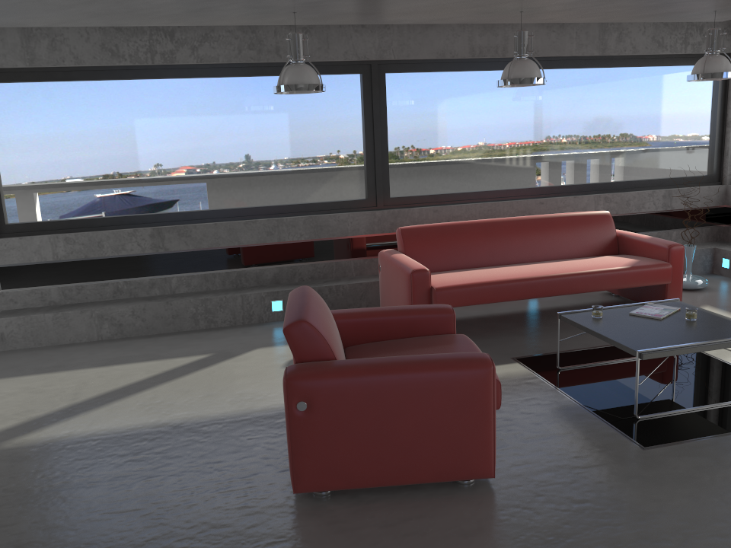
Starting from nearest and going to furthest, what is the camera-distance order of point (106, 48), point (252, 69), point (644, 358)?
point (644, 358)
point (106, 48)
point (252, 69)

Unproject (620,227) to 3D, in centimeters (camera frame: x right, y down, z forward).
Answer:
(292, -53, 771)

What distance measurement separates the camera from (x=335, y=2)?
460cm

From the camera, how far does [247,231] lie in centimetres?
670

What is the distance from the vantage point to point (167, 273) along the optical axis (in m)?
6.58

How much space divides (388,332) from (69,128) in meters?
3.93

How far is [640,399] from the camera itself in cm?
437

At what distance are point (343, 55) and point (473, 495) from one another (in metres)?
4.65

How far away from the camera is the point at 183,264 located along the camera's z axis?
260 inches

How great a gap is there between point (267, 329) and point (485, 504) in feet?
11.4

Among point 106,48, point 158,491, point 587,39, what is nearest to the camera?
point 158,491

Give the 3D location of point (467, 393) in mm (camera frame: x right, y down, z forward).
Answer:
(497, 582, 3271)

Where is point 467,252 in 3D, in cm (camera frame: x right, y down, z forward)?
(96, -20, 635)

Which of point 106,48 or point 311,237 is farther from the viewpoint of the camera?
point 311,237

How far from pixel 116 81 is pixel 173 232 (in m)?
1.48

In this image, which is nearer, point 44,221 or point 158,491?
point 158,491

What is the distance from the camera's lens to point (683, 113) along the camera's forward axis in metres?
7.78

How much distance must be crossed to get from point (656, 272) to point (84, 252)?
523cm

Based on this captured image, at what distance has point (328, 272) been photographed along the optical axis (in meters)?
6.97

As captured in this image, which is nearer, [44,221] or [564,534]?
[564,534]

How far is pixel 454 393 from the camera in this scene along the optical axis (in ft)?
10.7

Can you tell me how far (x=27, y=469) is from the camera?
3806 mm

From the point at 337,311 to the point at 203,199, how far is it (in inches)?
117
